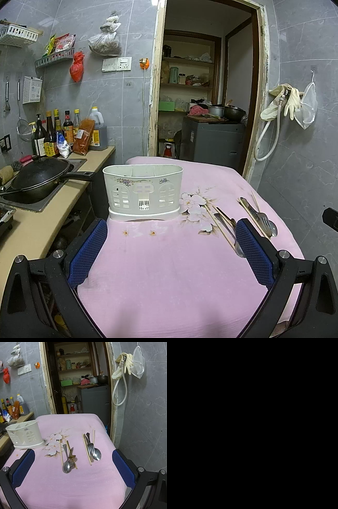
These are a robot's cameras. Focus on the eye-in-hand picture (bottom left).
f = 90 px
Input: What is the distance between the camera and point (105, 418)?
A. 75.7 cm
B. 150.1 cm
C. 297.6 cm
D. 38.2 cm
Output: B
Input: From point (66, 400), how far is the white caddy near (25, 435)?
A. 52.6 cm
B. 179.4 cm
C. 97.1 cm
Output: B
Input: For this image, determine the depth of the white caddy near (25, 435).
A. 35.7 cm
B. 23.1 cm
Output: A
